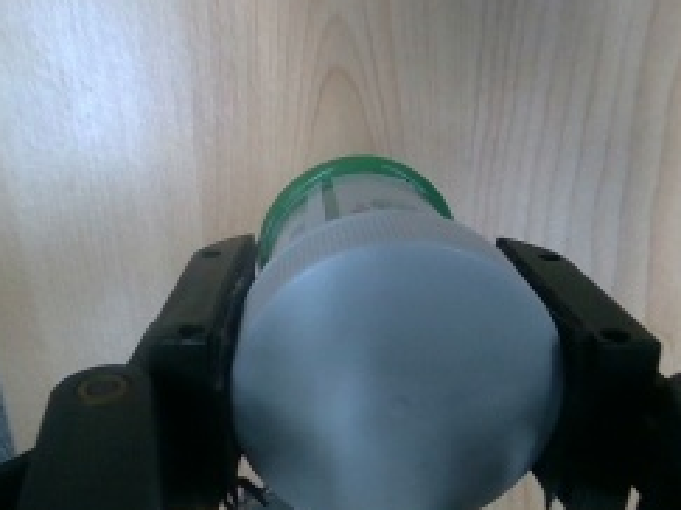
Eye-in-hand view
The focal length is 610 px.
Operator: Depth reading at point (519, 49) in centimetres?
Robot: About 19.5 centimeters
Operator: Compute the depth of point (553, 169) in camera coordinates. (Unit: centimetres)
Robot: About 21.0 centimeters
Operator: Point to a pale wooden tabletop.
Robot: (592, 93)
